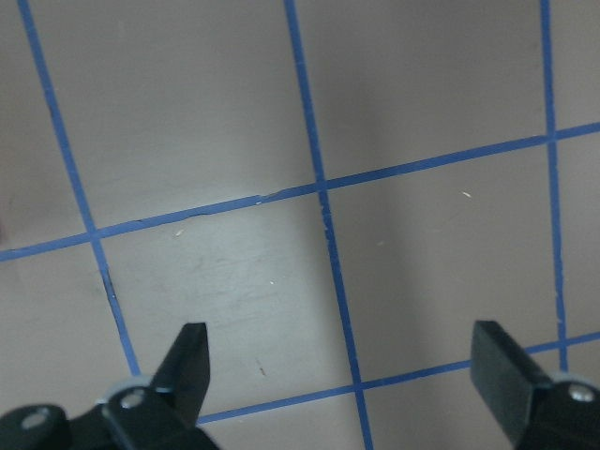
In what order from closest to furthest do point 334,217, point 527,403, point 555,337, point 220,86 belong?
point 527,403 → point 220,86 → point 334,217 → point 555,337

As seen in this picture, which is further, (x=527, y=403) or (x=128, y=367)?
(x=128, y=367)

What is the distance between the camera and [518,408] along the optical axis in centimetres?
10.9

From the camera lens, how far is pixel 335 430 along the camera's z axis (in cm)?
51.7

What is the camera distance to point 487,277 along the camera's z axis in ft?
1.579

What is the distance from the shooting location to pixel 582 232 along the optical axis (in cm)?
47.5

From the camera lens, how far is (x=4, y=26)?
40.1 cm

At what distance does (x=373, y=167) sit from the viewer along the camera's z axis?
44.8cm

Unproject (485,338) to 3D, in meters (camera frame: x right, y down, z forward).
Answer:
(0.053, 0.035, 0.131)

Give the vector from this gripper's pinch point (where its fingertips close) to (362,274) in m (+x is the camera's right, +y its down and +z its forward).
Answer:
(0.048, 0.016, 0.315)

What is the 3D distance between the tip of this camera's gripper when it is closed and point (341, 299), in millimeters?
325

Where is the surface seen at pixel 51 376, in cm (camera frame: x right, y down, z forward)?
(-28.5, 17.0, 48.5)

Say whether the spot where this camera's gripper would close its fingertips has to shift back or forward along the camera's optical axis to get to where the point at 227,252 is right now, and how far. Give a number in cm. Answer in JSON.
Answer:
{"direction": "forward", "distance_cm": 30.3}

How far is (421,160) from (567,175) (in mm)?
158

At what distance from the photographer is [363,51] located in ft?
1.383

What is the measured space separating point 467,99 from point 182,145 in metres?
0.287

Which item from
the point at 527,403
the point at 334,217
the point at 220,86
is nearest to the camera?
the point at 527,403

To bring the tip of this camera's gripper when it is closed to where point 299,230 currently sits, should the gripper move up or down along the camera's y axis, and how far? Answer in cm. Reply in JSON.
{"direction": "up", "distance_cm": 3.2}

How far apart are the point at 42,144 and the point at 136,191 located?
9.8 centimetres

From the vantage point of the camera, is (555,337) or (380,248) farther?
(555,337)

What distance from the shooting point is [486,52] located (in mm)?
427

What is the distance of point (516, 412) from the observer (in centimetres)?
11.1

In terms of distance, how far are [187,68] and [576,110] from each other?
0.390 meters

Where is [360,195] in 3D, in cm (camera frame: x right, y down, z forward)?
(5.5, -2.9, 45.4)

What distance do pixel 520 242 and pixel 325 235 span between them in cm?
21.2

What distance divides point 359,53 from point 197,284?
28.7 centimetres
